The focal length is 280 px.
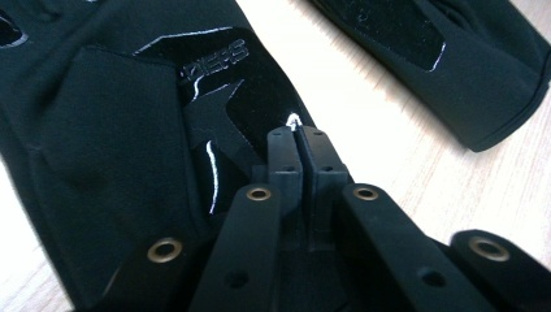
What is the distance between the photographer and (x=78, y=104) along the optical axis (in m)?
0.09

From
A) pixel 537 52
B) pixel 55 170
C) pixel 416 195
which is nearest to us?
pixel 55 170

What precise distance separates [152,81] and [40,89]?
35 millimetres

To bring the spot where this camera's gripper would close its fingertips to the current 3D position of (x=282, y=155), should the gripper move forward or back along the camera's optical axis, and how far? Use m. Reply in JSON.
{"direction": "back", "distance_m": 0.026}

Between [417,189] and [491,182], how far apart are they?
0.04 m

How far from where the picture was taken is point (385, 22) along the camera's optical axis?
0.435 ft

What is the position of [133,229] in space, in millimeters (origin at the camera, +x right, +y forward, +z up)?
(-45, 88, -23)

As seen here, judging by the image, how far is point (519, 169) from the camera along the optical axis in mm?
148

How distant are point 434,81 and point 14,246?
171mm

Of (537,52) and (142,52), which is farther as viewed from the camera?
(537,52)

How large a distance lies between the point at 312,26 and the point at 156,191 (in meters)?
0.10

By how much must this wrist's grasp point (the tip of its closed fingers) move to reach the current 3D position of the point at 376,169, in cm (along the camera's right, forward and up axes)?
(3.6, 1.6, -0.4)

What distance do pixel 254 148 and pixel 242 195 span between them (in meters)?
0.03

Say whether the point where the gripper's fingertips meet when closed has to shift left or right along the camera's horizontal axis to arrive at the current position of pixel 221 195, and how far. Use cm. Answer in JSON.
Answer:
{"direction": "left", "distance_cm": 2.8}

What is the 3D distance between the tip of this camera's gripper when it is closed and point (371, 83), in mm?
58

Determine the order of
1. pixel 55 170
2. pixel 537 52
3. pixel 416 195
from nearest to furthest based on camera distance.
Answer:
1. pixel 55 170
2. pixel 416 195
3. pixel 537 52

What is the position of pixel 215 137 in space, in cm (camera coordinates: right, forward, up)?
(-2.1, 10.0, 0.7)

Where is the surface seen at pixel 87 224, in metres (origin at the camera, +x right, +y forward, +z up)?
(-0.058, 0.086, -0.021)

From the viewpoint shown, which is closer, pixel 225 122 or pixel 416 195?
pixel 225 122

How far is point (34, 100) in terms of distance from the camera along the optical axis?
0.09m

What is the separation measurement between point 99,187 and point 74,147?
0.049 feet

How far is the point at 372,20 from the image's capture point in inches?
5.49

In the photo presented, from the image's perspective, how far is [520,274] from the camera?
52 millimetres

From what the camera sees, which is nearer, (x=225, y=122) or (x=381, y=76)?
(x=225, y=122)

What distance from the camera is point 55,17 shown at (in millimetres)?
97

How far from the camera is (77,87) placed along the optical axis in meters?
0.09

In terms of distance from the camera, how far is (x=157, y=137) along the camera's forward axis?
0.319 ft
